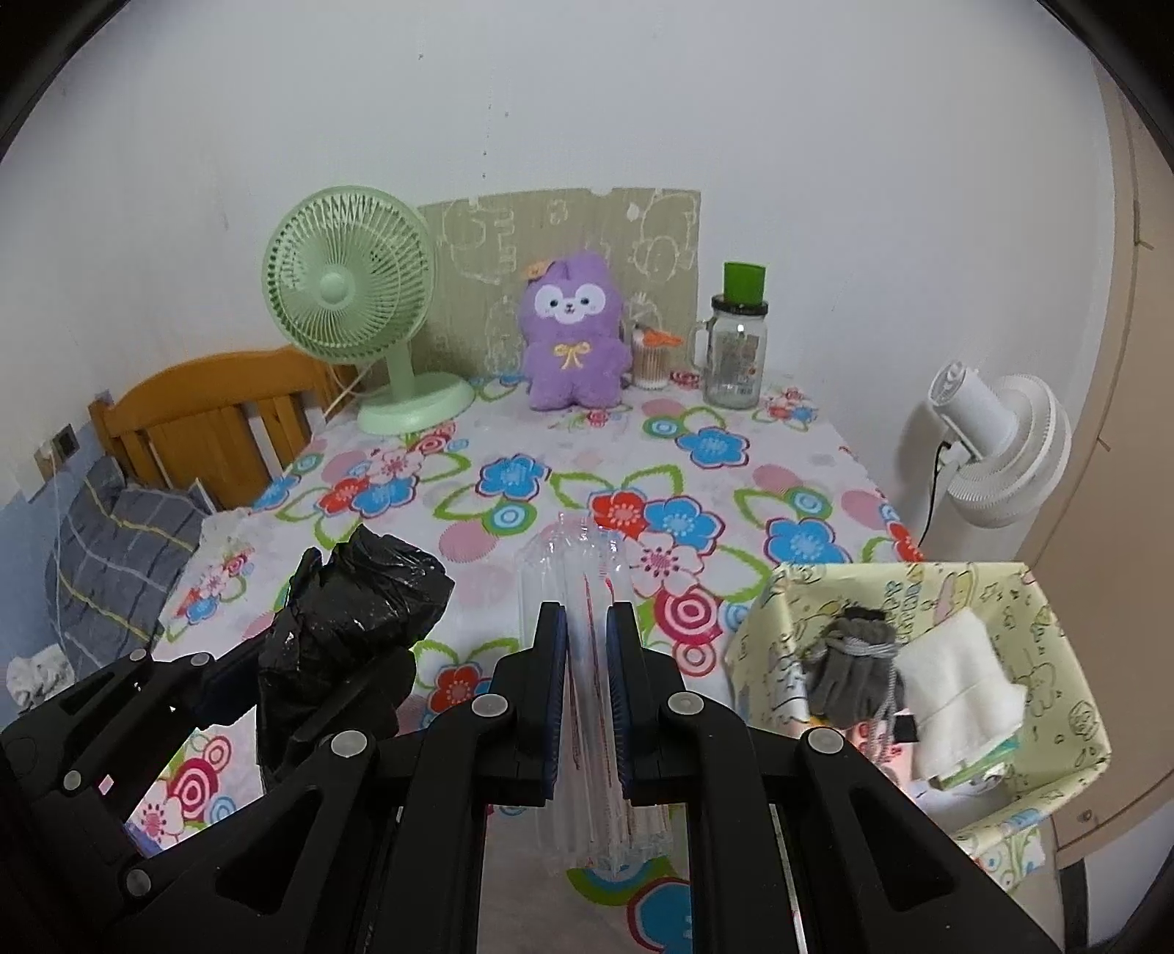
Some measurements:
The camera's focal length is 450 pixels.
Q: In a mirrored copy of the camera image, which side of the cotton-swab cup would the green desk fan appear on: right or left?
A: Right
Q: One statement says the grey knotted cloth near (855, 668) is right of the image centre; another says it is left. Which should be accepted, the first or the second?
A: The first
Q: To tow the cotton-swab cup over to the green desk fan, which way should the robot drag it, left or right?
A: Left
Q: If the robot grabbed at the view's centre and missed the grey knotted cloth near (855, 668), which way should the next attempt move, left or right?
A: Right
